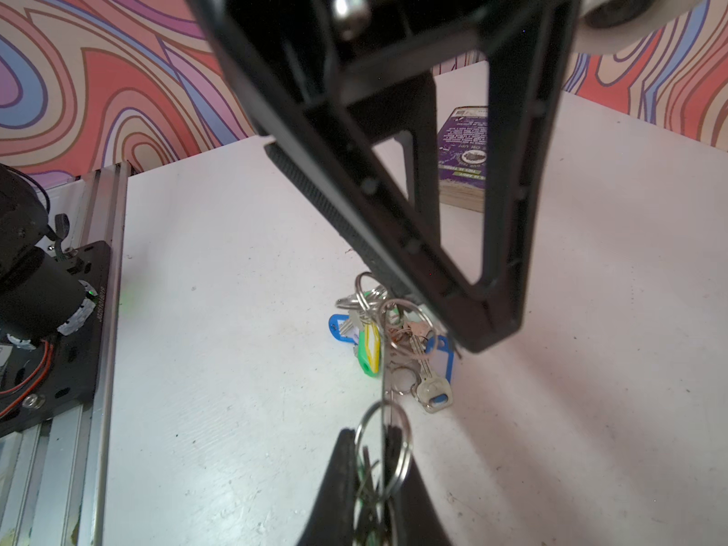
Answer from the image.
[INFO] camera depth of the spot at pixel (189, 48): 455 mm
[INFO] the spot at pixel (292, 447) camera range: 214 mm
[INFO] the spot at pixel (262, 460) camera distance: 210 mm
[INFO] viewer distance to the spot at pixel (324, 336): 266 mm
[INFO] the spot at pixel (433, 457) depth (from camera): 201 mm
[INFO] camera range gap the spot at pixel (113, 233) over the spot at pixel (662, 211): 61 mm
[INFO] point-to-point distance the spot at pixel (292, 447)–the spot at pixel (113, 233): 351 mm
